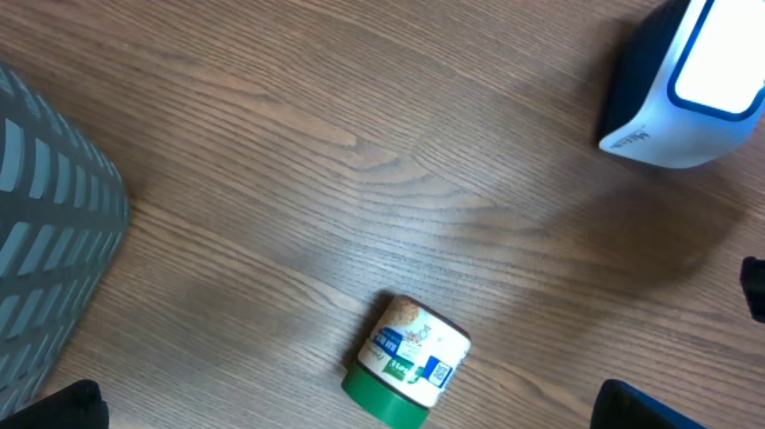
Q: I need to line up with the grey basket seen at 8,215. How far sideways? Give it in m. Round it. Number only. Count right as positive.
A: -0.11
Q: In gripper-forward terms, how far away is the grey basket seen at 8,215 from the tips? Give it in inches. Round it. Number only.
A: 3
